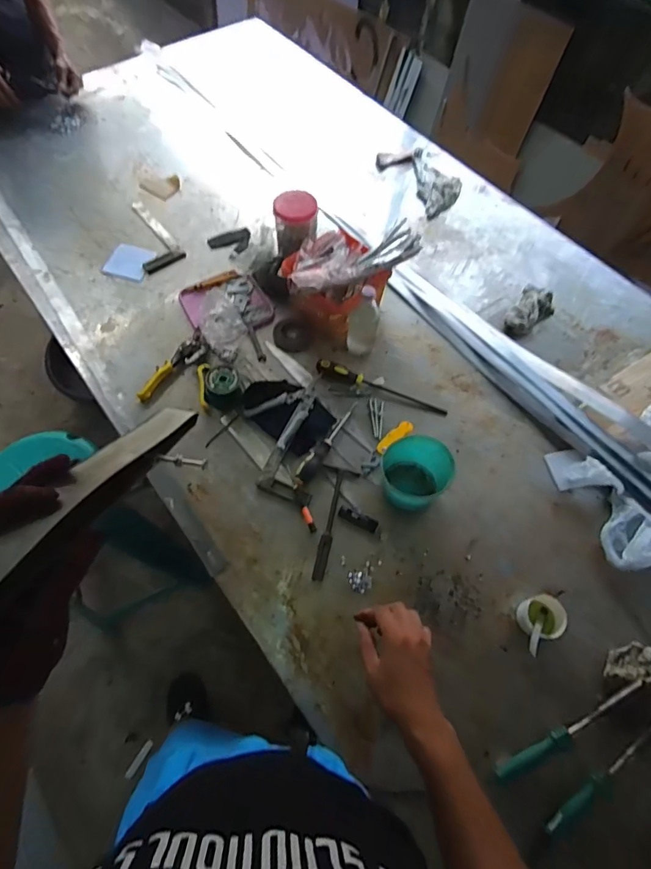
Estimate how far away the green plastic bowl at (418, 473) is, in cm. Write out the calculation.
Edges: (416, 434), (416, 511)
Actual span across the line of sight ≈ 14.8 cm
Span in the image = 511 − 434 = 77 px
Focal length ≈ 470 px
Depth = focal length × actual span / span in the image = 470 × 14.8 / 77 = 90.3 cm
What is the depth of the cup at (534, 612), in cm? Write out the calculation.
Edges: (515, 616), (567, 616)
Actual span across the line of sight ≈ 8.9 cm
Span in the image = 567 − 515 = 52 px
Depth = focal length × actual span / span in the image = 470 × 8.9 / 52 = 80.4 cm
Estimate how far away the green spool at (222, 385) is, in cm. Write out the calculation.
Edges: (222, 364), (222, 411)
Actual span across the line of sight ≈ 9.9 cm
Span in the image = 411 − 364 = 47 px
Depth = focal length × actual span / span in the image = 470 × 9.9 / 47 = 99.0 cm
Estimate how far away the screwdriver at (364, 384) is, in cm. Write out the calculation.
Edges: (316, 366), (447, 414)
Actual span across the line of sight ≈ 30.8 cm
Span in the image = √((447 − 316)² + (414 − 366)²) = 140 px
Depth = focal length × actual span / span in the image = 470 × 30.8 / 140 = 103.4 cm
